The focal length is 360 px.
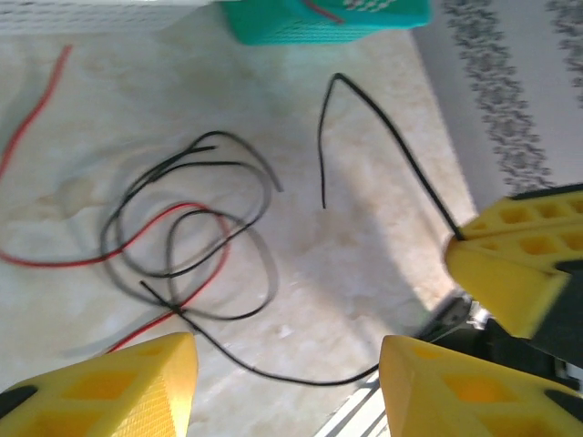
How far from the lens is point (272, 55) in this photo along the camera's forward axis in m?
0.41

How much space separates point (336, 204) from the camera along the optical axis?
42.2 cm

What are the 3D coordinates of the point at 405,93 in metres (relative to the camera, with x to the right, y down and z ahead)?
(0.191, -0.204, 0.566)

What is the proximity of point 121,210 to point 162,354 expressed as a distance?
0.736 feet

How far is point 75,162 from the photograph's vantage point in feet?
0.86

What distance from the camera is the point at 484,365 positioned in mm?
73

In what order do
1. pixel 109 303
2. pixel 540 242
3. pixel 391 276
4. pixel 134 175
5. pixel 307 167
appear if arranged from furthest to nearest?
1. pixel 391 276
2. pixel 307 167
3. pixel 134 175
4. pixel 109 303
5. pixel 540 242

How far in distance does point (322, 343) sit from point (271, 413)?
8.6cm

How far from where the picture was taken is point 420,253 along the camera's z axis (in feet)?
1.66

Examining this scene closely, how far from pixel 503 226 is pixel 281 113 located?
0.975 ft

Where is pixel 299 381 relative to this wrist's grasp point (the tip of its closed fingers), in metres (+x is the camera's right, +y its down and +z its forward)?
(0.012, 0.119, 0.250)

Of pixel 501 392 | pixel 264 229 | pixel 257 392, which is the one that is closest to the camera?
pixel 501 392

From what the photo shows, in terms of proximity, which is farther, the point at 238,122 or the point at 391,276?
the point at 391,276

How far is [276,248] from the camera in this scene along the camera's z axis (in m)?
0.36

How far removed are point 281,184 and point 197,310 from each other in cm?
15.4

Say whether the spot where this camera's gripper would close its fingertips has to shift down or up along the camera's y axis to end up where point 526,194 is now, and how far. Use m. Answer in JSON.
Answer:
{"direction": "up", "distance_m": 0.046}

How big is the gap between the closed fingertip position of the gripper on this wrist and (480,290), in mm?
87

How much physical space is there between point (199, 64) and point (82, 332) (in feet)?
0.84

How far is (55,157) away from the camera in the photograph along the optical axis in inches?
10.06

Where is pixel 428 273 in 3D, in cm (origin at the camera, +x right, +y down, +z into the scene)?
(20.4, 7.4, 50.8)

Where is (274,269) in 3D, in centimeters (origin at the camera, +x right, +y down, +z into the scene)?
(-1.1, 4.7, 35.1)

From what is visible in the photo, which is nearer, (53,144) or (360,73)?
(53,144)

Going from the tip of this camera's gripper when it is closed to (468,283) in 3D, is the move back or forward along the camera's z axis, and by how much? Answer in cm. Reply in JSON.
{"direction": "forward", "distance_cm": 4.7}

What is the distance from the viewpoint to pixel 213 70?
1.157 feet

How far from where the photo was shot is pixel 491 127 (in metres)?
0.64

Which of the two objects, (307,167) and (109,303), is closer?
(109,303)

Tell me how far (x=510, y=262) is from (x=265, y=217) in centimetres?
25.3
